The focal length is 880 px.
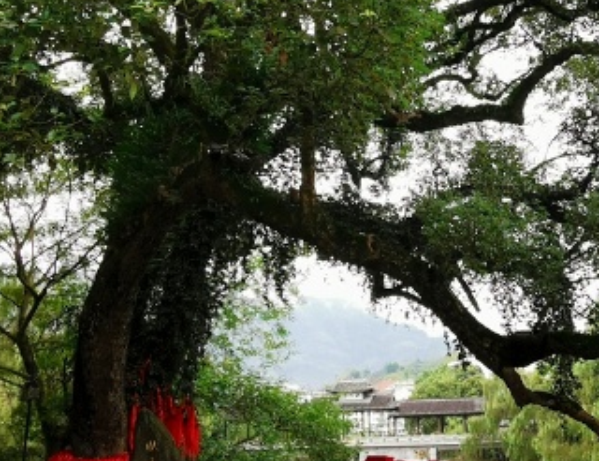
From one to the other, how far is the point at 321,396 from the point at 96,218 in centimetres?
404

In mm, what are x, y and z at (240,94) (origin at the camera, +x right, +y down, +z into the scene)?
(-367, -866, 5696)

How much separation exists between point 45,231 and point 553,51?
765 cm

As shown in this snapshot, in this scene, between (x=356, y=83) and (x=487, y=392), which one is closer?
(x=356, y=83)

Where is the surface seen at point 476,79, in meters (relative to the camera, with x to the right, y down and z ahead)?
(1.74, -1.49, 8.54)

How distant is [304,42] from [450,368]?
1904cm

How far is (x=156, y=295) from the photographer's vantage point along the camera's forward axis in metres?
9.24

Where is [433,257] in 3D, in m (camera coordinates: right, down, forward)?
(0.95, 0.19, 6.20)

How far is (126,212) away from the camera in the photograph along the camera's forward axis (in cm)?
734

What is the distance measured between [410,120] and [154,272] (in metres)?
3.20

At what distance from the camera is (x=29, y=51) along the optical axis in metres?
5.02

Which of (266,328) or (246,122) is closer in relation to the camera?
(246,122)

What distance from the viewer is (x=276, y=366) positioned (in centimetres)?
1331

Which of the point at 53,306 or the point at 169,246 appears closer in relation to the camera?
the point at 169,246

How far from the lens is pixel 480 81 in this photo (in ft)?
28.1

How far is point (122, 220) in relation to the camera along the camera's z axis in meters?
7.65

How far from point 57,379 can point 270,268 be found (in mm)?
5335

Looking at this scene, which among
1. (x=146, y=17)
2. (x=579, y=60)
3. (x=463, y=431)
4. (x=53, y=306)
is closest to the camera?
(x=146, y=17)

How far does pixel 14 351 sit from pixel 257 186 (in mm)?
8320

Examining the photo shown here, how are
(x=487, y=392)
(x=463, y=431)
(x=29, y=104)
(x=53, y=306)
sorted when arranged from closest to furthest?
(x=29, y=104), (x=53, y=306), (x=487, y=392), (x=463, y=431)

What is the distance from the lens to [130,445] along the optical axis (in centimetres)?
897

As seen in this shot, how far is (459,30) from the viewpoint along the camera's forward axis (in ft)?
26.6

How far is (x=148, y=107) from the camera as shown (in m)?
6.24
